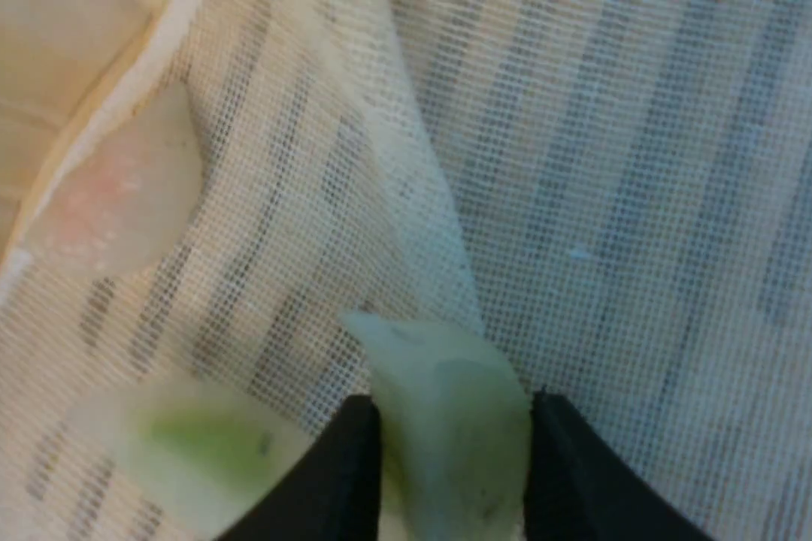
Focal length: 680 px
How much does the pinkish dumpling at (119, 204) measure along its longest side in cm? Roughly 3.7 cm at its longest.
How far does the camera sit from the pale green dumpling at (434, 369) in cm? 11.5 cm or so.
